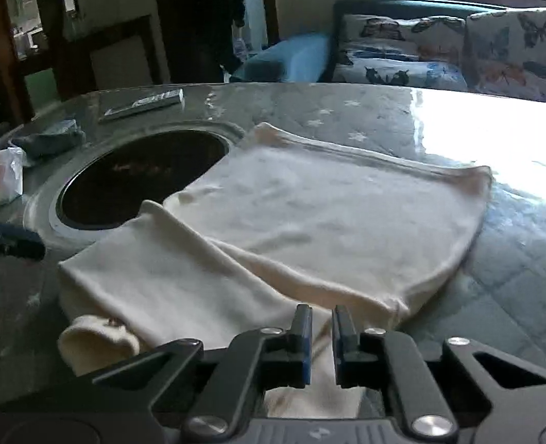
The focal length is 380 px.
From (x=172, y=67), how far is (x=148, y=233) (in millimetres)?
2489

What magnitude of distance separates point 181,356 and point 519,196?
352mm

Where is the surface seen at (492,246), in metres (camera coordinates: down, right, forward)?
(0.020, 0.174, 0.270)

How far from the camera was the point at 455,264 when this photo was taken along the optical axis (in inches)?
9.72

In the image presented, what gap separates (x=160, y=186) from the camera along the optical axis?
1.432 ft

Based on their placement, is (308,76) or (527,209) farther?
(308,76)

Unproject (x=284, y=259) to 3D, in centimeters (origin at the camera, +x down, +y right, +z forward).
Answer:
(2.8, 0.8, 29.0)

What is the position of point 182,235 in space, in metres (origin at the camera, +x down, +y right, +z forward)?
(0.011, -0.073, 0.301)

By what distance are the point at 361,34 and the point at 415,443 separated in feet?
6.288

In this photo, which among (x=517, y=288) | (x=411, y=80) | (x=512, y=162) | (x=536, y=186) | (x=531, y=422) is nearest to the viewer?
(x=531, y=422)

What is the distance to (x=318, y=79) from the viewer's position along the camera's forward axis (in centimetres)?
165.0

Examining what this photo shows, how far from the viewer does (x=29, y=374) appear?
0.235 m

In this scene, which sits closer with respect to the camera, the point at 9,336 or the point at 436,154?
the point at 9,336

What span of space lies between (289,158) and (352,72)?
4.369 ft

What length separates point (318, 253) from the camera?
0.289 meters

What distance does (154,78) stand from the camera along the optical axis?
2.500 metres

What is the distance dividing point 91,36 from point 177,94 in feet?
6.940

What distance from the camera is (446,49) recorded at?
154.5 cm

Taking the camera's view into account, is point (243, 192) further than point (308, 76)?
No

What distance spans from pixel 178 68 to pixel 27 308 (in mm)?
2523

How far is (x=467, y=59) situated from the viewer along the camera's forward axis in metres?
1.526

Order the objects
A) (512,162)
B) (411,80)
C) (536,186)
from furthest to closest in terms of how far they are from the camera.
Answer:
(411,80)
(512,162)
(536,186)

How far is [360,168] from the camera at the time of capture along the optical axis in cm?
38.8
